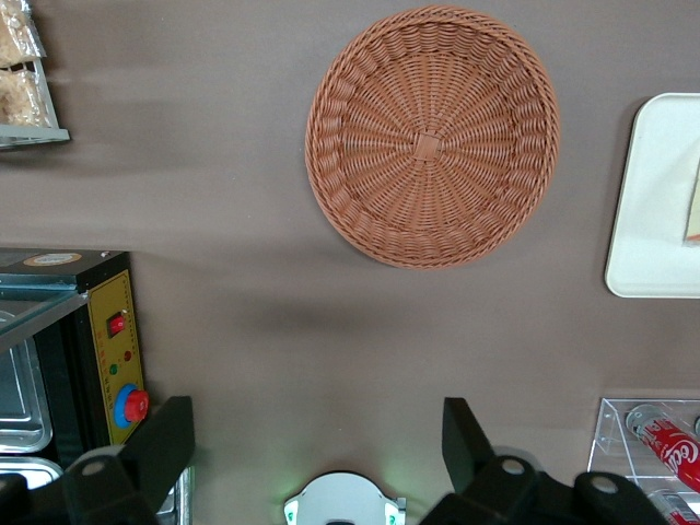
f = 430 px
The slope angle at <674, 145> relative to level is 0 degrees.
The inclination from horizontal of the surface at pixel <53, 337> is 16 degrees.
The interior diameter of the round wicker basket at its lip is 27.6cm.
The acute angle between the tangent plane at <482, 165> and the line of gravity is 88 degrees.
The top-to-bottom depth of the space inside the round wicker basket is 4.6cm.
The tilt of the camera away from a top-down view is 16 degrees.
